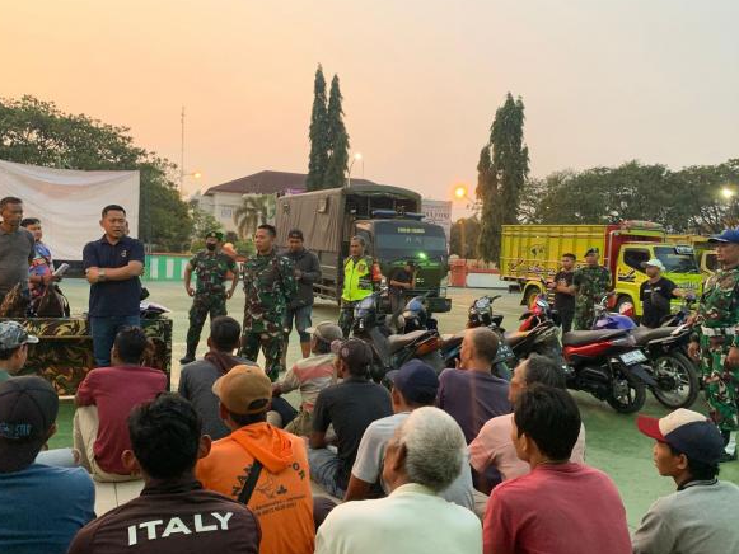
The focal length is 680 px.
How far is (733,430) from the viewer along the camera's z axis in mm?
5253

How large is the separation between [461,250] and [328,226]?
44.0m

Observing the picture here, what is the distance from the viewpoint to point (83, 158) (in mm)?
31160

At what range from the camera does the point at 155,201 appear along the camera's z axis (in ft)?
114

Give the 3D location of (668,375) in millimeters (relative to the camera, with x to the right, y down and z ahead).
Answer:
(3010, 992, 6831)

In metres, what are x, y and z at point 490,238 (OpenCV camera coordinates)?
(7.82, -2.51, 43.88)

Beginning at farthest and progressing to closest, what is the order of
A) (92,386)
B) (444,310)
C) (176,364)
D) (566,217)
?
(566,217) > (444,310) > (176,364) > (92,386)

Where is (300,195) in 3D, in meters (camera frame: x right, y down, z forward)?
(-1.74, -2.08, 17.20)

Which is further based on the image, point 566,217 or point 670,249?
point 566,217

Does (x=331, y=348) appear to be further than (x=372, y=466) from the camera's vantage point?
Yes

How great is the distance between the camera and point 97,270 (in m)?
5.56

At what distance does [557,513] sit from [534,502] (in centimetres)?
7

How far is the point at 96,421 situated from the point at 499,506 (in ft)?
9.34

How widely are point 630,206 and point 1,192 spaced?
3607 cm

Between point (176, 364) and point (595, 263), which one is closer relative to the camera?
point (176, 364)

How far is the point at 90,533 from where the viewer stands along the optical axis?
1685 millimetres

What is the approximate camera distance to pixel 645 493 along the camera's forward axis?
4654 mm

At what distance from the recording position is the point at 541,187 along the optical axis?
164 ft

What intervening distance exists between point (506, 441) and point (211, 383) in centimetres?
177

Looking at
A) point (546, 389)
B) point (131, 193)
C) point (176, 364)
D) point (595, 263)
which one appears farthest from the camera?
point (131, 193)

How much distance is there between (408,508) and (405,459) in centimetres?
17

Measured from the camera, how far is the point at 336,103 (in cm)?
5384

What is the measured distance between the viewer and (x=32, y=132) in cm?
3033
